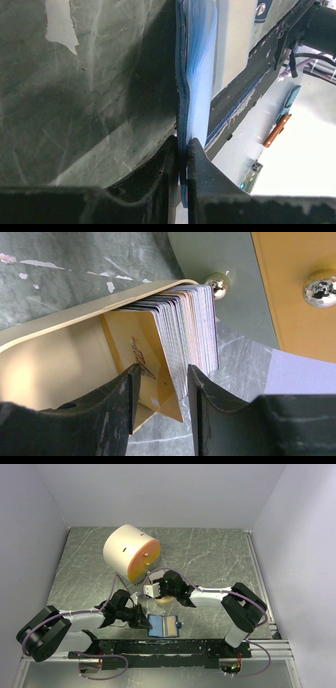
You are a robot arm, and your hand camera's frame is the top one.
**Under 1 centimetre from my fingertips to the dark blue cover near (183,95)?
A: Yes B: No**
B

